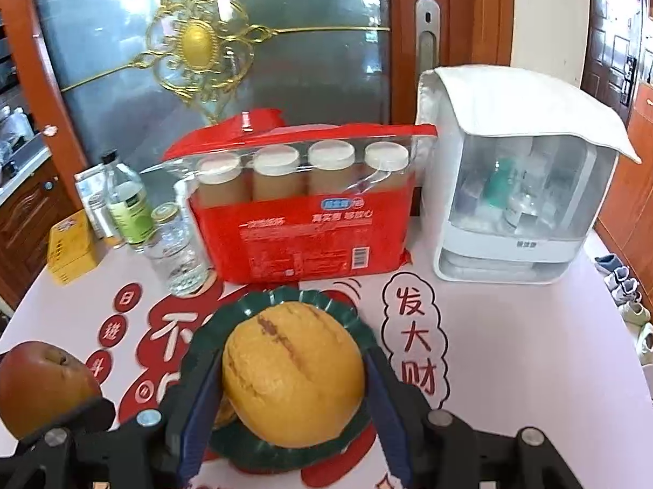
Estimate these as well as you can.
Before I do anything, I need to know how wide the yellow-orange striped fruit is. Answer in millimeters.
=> 46
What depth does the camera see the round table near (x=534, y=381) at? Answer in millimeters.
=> 322
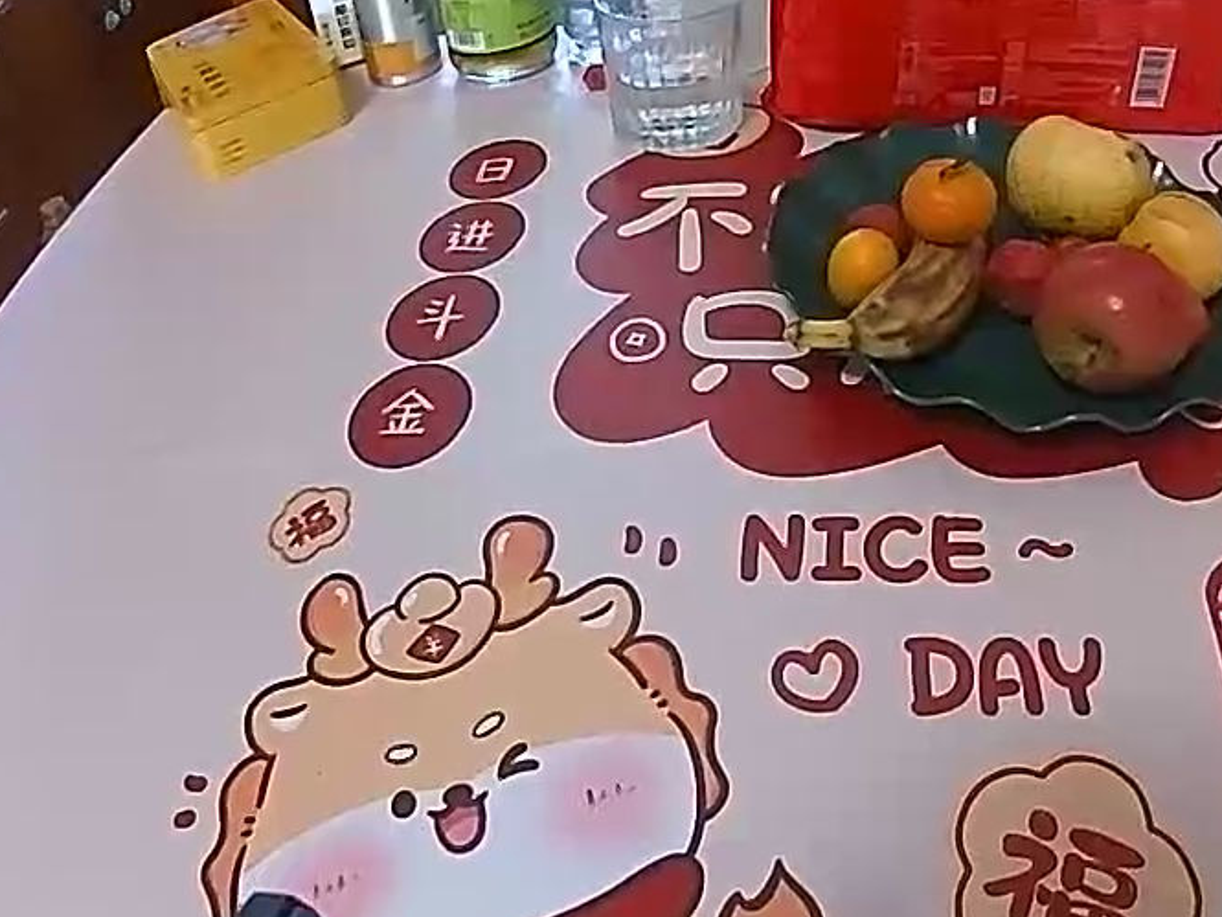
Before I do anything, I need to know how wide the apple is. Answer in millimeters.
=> 66
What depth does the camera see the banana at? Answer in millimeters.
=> 447
